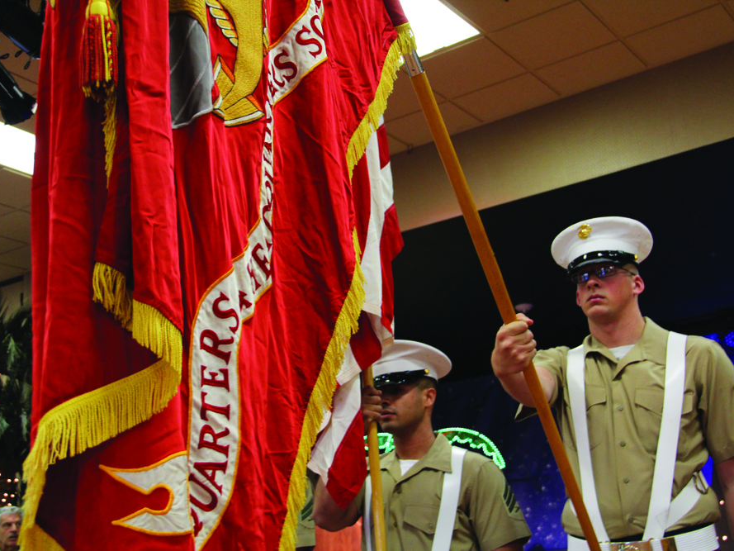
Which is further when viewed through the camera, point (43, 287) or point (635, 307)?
point (635, 307)

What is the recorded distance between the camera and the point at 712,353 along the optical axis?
79.5 inches

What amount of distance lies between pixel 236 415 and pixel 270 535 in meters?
0.23

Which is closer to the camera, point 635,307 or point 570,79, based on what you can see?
point 635,307

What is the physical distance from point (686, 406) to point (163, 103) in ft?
5.11

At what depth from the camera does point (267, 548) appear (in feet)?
3.88

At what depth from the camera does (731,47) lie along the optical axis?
15.0 feet

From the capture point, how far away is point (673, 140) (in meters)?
4.65

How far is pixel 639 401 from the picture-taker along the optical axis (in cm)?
202

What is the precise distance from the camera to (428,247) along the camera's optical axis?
229 inches

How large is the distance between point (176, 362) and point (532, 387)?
91 cm

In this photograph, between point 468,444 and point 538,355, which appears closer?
point 538,355

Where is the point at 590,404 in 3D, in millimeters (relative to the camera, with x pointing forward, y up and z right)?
(2088, -359, 624)

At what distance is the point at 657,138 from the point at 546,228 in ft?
3.62

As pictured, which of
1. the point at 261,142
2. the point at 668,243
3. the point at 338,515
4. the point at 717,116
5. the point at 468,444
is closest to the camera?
the point at 261,142

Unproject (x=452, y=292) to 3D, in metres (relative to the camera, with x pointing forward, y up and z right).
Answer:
(6.62, -0.15, 0.75)

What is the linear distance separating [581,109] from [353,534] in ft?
10.5

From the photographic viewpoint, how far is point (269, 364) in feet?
4.25

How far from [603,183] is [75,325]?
176 inches

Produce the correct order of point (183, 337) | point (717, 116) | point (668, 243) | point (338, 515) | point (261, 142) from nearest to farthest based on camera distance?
1. point (183, 337)
2. point (261, 142)
3. point (338, 515)
4. point (717, 116)
5. point (668, 243)

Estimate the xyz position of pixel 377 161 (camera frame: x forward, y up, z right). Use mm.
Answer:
(1879, 285, 27)

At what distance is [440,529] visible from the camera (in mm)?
2478

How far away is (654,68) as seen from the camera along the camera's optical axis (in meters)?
4.82
